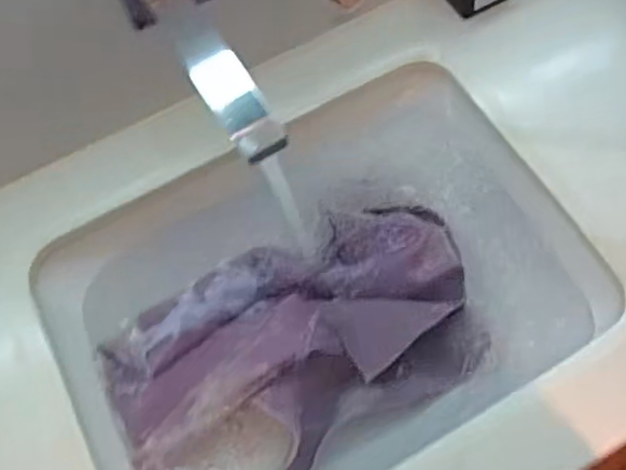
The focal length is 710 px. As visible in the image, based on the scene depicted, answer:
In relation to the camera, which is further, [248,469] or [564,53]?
[564,53]

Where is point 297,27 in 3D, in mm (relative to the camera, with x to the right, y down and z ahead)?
(-14, -215, 737)

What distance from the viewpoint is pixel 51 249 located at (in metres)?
0.734

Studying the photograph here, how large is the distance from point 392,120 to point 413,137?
2.9cm

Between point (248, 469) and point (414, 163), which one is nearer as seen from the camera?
point (248, 469)

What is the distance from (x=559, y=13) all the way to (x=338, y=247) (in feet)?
1.150

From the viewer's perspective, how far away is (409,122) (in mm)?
752

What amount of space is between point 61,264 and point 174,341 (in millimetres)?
142

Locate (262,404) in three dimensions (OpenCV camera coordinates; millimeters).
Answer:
(-44, 154, 666)

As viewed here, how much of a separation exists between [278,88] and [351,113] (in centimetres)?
8.2

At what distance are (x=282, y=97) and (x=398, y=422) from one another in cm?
34.9

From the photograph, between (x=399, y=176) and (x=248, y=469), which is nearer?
(x=248, y=469)

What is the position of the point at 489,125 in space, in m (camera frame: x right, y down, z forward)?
(0.182, -0.113, 0.716)

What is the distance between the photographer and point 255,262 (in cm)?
74.5

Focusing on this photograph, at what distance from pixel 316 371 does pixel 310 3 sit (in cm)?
36.9

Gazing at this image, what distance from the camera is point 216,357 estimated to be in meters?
0.689

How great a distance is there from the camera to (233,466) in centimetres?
65.1

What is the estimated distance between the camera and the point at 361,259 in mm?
724

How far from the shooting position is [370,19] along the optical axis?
750mm

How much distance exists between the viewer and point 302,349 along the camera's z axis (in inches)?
26.75

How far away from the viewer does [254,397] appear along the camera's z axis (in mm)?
669
